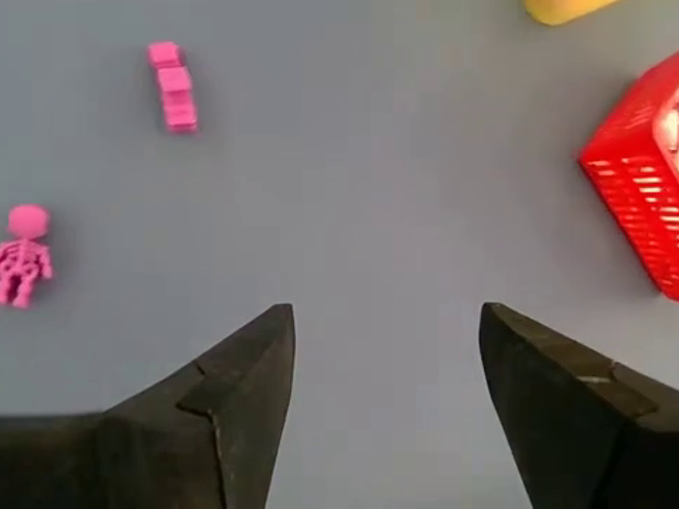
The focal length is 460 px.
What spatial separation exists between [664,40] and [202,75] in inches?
12.27

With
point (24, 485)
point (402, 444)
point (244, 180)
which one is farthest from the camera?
point (402, 444)

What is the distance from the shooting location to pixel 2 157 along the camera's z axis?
16.3cm

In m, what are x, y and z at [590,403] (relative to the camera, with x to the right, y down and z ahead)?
(0.037, 0.022, 0.068)

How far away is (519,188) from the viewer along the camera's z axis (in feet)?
0.840

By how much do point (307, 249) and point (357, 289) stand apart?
30 millimetres

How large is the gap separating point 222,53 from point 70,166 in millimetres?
76

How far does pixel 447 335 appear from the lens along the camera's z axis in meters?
0.236

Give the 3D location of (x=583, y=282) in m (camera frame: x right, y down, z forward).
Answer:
(0.147, 0.017, 0.275)

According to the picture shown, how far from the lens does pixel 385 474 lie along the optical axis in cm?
22.1

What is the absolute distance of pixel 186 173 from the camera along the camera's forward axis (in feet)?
0.614

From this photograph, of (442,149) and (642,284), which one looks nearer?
(442,149)

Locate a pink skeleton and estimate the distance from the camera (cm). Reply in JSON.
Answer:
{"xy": [17, 255], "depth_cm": 15.5}

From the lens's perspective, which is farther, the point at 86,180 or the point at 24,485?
the point at 86,180

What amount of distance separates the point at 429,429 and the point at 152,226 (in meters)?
0.161

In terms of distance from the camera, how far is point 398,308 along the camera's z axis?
0.224m

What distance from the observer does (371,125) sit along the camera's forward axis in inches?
8.67

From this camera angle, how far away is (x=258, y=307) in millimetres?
198
